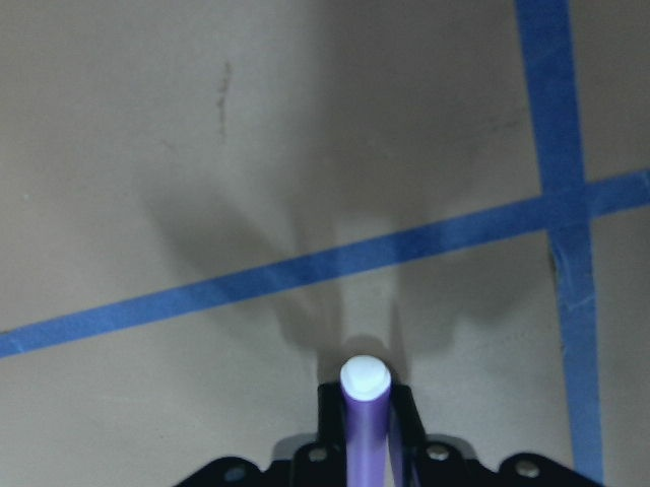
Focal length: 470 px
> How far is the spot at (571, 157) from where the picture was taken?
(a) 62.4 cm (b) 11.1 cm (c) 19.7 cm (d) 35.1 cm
(b)
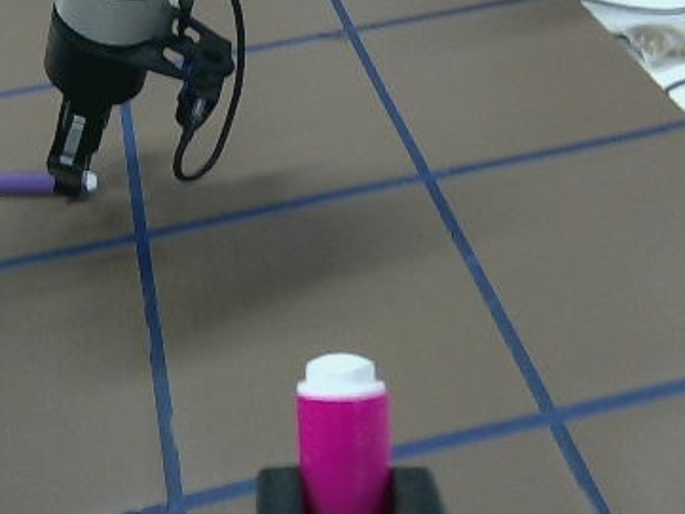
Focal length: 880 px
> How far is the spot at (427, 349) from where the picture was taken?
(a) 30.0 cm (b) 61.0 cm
(b)
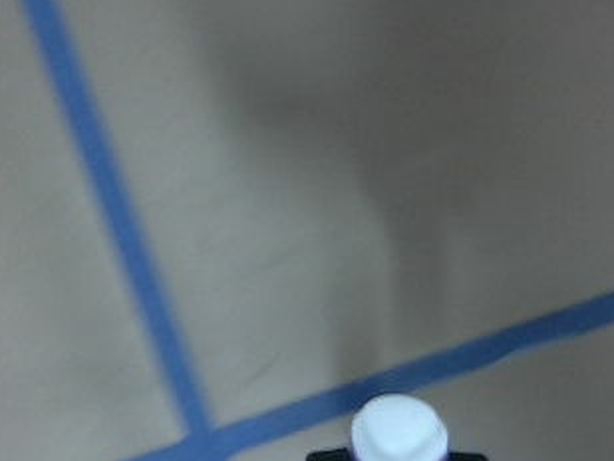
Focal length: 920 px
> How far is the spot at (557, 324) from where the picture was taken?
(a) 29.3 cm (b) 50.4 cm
(a)
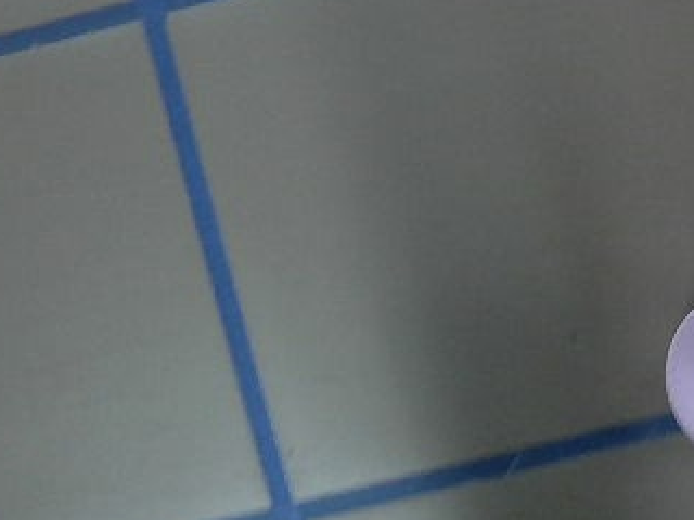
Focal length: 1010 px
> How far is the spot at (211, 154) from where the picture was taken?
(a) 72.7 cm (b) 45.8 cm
(b)
